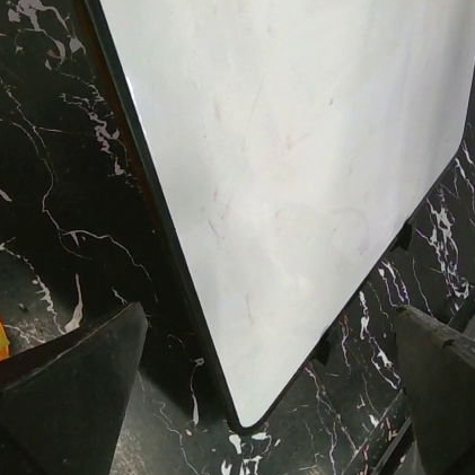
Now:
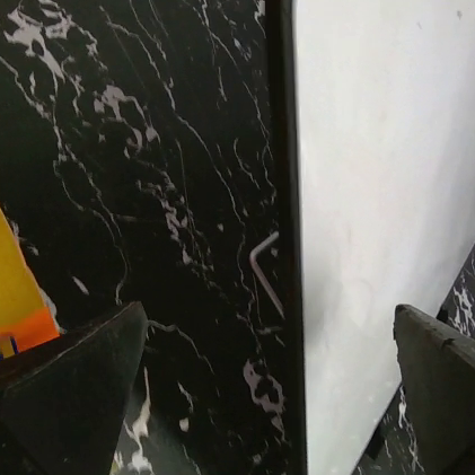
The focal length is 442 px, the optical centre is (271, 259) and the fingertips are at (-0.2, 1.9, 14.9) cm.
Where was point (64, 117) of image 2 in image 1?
out of view
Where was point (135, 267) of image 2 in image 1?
[63, 178]
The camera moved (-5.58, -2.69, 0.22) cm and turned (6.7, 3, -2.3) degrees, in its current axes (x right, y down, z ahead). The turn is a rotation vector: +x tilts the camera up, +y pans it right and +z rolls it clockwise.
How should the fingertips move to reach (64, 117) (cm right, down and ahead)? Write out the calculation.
Same point in image 1: out of view, so can't triangulate
Estimated depth ≈ 24.0 cm
Right of the camera = (x - centre x) * depth / focal length = (64 - 271) * 24.0 / 442 = -11.2 cm
Down from the camera = (y - centre y) * depth / focal length = (117 - 259) * 24.0 / 442 = -7.7 cm
From the fingertips = (right, down, depth) - fingertips = (-11.2, -7.7, 24.0) - (-0.2, 1.9, 14.9) = (-11.0, -9.6, 9.1) cm
Between the fingers? no
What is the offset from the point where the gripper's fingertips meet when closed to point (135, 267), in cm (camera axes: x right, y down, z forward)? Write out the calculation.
Same point in image 1: (63, 178)
Lens distortion: small
Without the rotation = (63, 178) rotated by (-6.7, -3, 2.3) degrees = (40, 220)
Parallax in x = 40 - 135 = -95 px
Pixels from centre = 40 - 271 = -231 px
Depth = (focal length * move right - pixels from centre * move ahead) / parallax = (442 * (-5.58) - (-231) * 0.22) / (-95) = (-2466.36 - (-50.82)) / (-95) = -2415.54 / (-95) = 25.4 cm
Right of the camera = (x - centre x) * depth / focal length = (135 - 271) * 25.4 / 442 = -7.8 cm
Down from the camera = (y - centre y) * depth / focal length = (267 - 259) * 25.4 / 442 = 0.5 cm
From the fingertips = (right, down, depth) - fingertips = (-7.8, 0.5, 25.4) - (-0.2, 1.9, 14.9) = (-7.6, -1.4, 10.5) cm
Between the fingers? no
